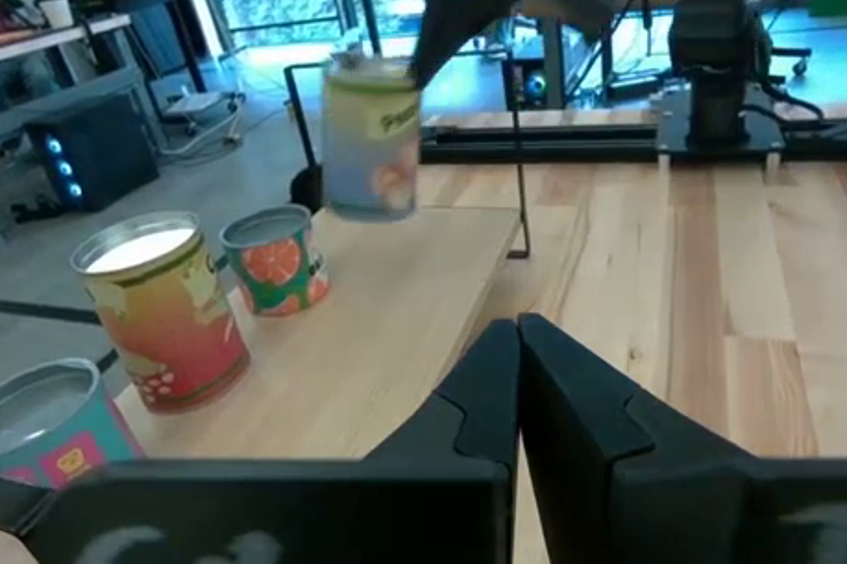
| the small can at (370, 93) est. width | 6.3 cm. |
